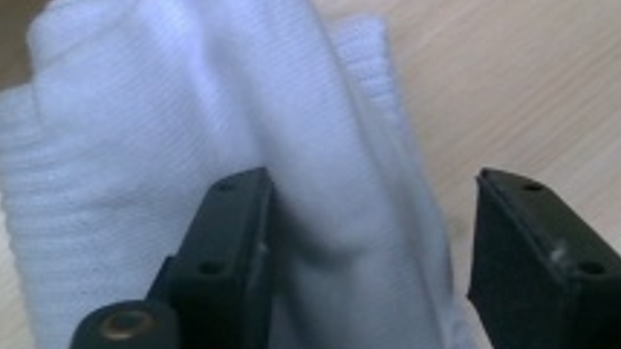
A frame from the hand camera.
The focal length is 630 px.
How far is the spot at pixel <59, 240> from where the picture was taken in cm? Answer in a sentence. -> The distance from the camera to the spot at pixel <59, 240> comes out to 9.0 centimetres.
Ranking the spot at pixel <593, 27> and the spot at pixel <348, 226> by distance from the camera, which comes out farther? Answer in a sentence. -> Between the spot at pixel <593, 27> and the spot at pixel <348, 226>, the greater distance from the camera belongs to the spot at pixel <593, 27>.
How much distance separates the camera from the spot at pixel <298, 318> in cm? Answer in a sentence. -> By my estimate, the spot at pixel <298, 318> is 9.2 centimetres from the camera.
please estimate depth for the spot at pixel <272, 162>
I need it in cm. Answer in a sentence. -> The spot at pixel <272, 162> lies at roughly 9.1 centimetres from the camera.
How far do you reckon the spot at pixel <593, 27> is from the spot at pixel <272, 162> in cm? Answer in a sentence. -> The direct distance between the spot at pixel <593, 27> and the spot at pixel <272, 162> works out to 8.9 centimetres.
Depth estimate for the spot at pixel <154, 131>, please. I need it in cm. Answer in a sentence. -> The spot at pixel <154, 131> lies at roughly 8.9 centimetres from the camera.
